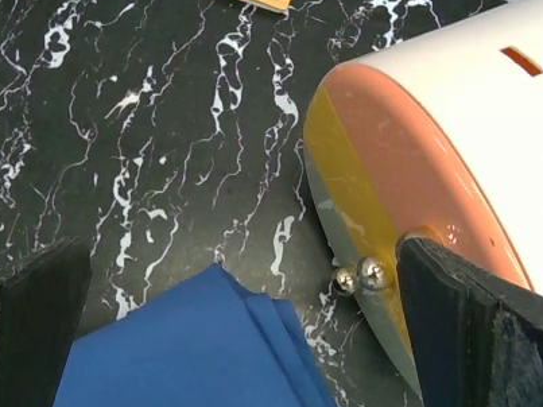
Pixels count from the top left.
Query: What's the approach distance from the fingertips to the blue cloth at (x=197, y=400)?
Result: 3.1 cm
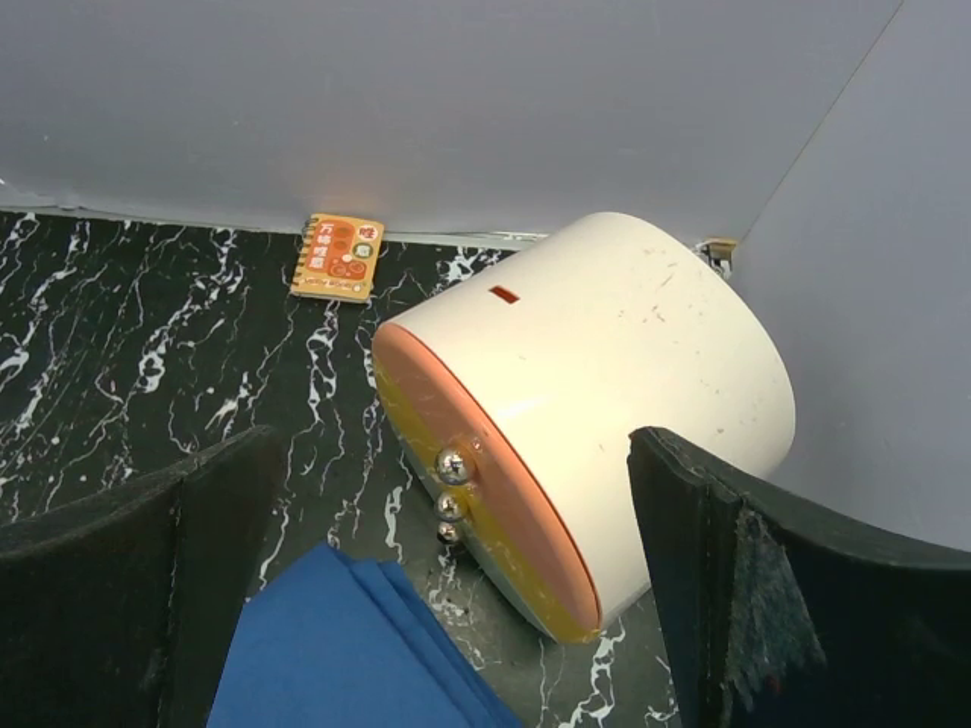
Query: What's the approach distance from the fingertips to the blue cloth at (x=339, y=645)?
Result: 3.0 cm
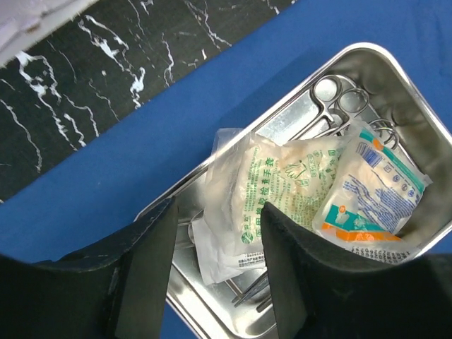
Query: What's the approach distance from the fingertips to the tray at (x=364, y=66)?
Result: 12.7 cm
